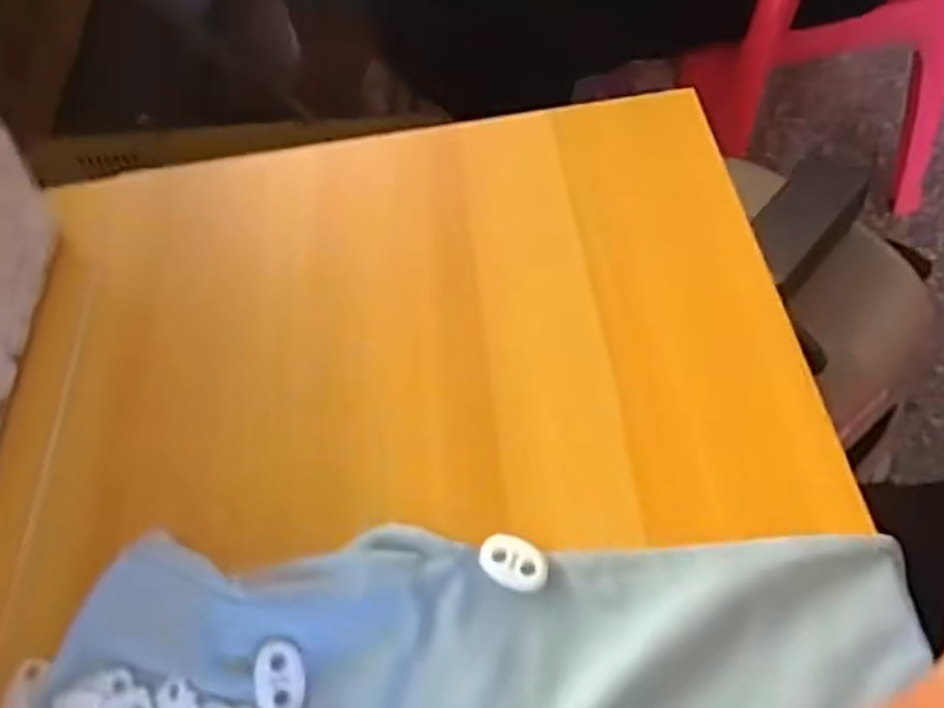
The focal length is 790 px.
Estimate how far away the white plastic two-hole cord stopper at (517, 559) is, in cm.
25.9
